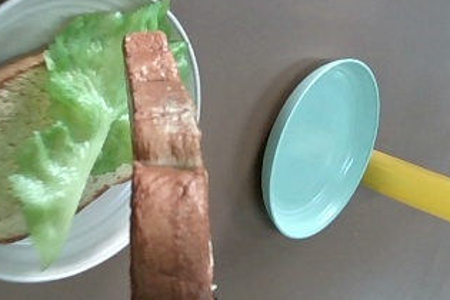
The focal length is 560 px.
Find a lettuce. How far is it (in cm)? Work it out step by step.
Pixel: (86, 140)
Opposite edges: (41, 257), (118, 12)
Size in the image = √((118 − 41)² + (257 − 12)²) = 257 px
True size ≈ 14.8 cm
Depth = focal length × true size / size in the image = 560 × 14.8 / 257 = 32.2 cm
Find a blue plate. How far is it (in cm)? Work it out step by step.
Pixel: (323, 132)
Opposite edges: (286, 234), (352, 60)
Size in the image = √((352 − 286)² + (234 − 60)²) = 186 px
True size ≈ 19.0 cm
Depth = focal length × true size / size in the image = 560 × 19.0 / 186 = 57.2 cm
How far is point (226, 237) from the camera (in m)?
0.533
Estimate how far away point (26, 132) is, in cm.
31.2
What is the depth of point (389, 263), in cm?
89.1
